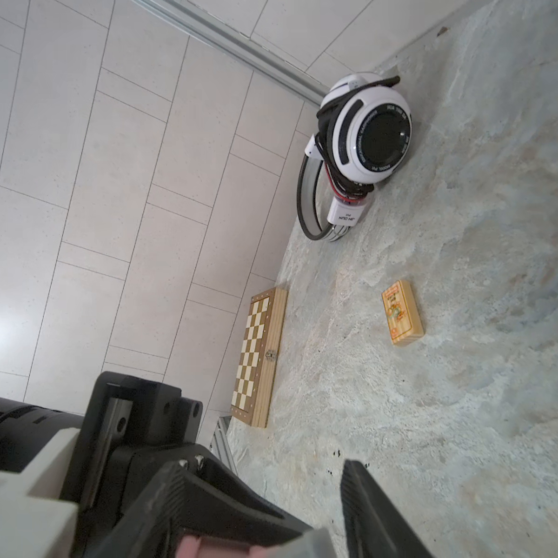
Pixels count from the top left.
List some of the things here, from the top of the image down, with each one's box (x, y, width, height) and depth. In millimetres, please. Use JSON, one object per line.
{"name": "white black headphones", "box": [297, 73, 114, 167], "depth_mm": 353}
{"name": "small wooden box", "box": [382, 279, 43, 67], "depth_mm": 307}
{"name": "small wooden box", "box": [231, 287, 56, 140], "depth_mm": 569}

